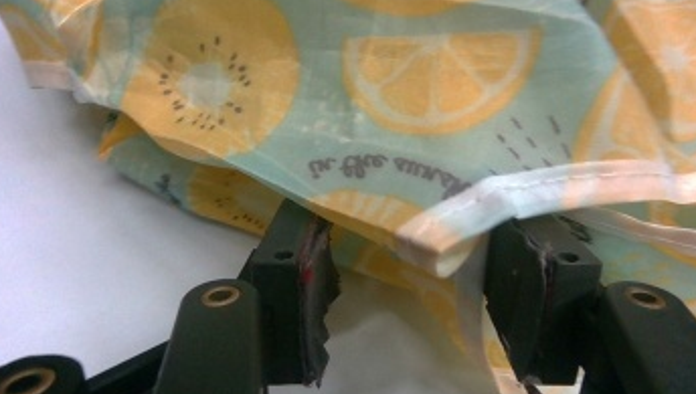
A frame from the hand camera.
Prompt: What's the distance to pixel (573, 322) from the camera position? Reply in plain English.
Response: I'd estimate 7.3 centimeters.

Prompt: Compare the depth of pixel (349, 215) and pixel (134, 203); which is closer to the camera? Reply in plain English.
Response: Going with pixel (349, 215).

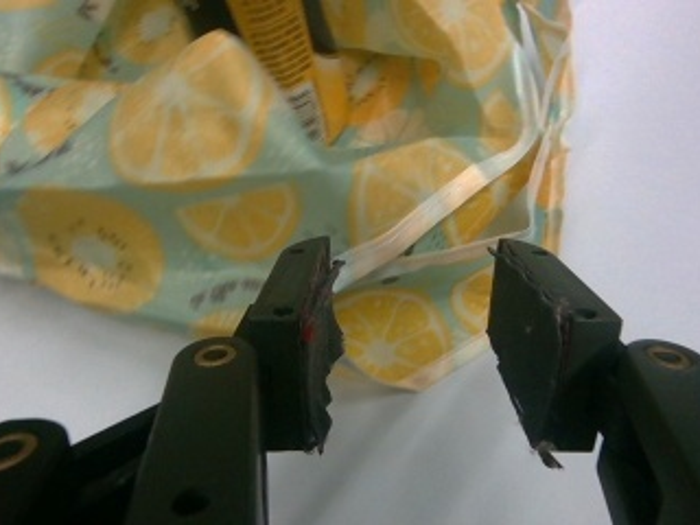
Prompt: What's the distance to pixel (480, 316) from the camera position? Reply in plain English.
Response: I'd estimate 17.0 centimeters.

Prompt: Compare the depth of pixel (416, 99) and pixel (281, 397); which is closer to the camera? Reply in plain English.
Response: Going with pixel (281, 397).

